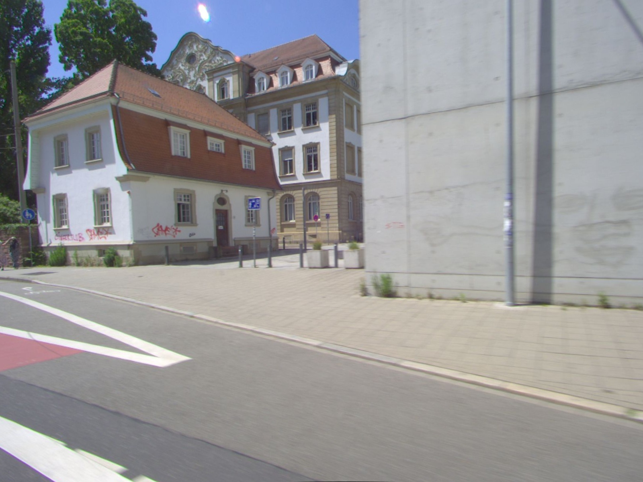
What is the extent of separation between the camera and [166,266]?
62.1ft

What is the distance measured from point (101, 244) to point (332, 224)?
70.3 feet

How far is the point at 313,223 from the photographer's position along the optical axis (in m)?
39.6

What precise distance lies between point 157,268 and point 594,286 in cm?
1687

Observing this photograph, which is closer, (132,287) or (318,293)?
(318,293)

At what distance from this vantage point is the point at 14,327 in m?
7.52

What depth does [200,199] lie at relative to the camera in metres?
23.4

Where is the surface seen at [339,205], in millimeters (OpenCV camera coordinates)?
(1803, -3254, 38066)

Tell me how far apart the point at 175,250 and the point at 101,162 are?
5603mm

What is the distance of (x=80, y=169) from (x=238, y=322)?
62.1 ft

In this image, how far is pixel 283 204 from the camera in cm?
4182

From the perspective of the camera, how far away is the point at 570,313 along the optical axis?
665 cm

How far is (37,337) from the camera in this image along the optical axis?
6.63 meters

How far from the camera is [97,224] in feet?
70.2

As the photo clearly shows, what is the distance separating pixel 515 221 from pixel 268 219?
22.7 metres

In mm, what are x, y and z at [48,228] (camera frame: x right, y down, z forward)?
(-15852, -705, 23876)

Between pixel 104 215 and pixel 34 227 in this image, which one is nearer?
pixel 104 215

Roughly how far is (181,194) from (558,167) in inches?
772

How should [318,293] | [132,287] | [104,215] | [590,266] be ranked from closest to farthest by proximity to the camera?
[590,266] → [318,293] → [132,287] → [104,215]

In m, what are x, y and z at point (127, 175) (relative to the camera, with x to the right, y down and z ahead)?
(-9.33, -3.03, 19.61)

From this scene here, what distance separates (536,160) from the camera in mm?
7224

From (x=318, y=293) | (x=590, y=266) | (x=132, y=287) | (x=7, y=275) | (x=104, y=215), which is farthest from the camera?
(x=104, y=215)

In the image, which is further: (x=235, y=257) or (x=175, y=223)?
(x=235, y=257)
